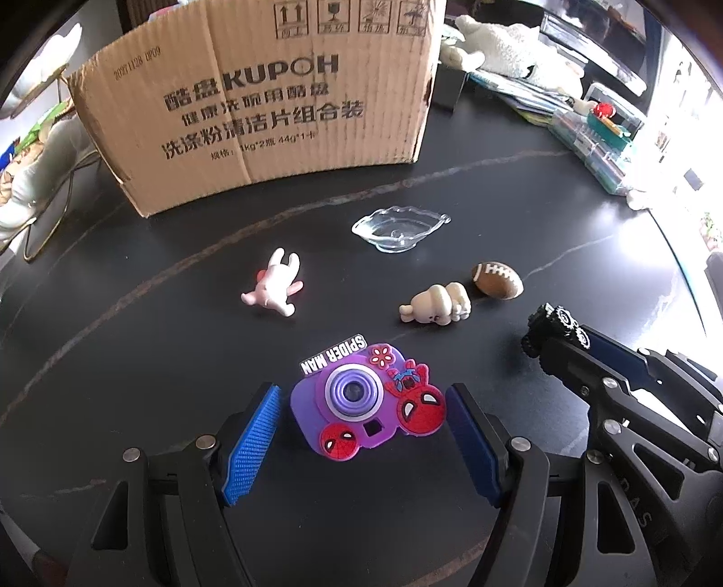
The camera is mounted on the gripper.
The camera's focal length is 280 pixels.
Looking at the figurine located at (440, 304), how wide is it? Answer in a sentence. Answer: I'd estimate 0.8 inches.
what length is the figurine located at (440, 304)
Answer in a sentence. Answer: It measures roughly 1.4 inches.
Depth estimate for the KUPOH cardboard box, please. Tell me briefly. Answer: Somewhere near 4.3 inches.
